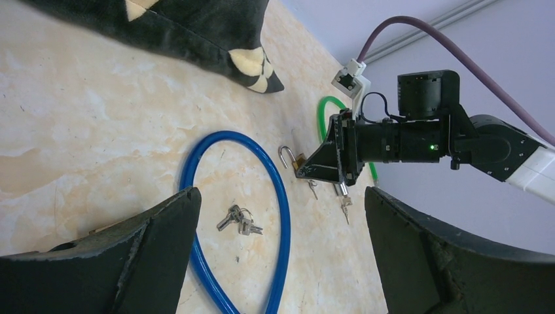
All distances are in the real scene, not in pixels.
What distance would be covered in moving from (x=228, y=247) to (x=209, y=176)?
3.08 inches

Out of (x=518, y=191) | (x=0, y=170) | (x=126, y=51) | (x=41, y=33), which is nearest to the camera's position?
(x=0, y=170)

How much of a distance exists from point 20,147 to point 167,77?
0.499 ft

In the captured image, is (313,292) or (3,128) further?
(313,292)

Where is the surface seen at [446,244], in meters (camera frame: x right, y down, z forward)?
(0.043, 0.023, 0.074)

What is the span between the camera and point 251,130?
0.40 m

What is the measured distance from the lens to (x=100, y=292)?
65 mm

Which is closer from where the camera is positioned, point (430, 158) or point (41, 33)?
point (41, 33)

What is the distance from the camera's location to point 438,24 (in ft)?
2.75

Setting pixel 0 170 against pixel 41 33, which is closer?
pixel 0 170

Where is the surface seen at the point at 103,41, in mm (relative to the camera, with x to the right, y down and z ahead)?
(-162, -105, 255)

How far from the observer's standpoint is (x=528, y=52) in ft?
2.33

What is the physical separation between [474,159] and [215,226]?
11.97 inches

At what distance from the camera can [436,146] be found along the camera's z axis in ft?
1.16

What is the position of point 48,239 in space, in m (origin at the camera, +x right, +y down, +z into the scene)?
(-0.151, 0.053, 0.180)

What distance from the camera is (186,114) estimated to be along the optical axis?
1.016 ft

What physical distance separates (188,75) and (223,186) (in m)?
0.14

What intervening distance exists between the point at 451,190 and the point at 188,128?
73.0 centimetres

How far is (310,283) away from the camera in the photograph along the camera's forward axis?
403mm

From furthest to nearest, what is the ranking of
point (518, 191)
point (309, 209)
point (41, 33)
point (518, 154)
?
point (518, 191), point (309, 209), point (518, 154), point (41, 33)

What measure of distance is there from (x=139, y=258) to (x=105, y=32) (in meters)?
0.25

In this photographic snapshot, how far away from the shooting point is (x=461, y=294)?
0.222 ft

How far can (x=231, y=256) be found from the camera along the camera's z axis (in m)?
0.30
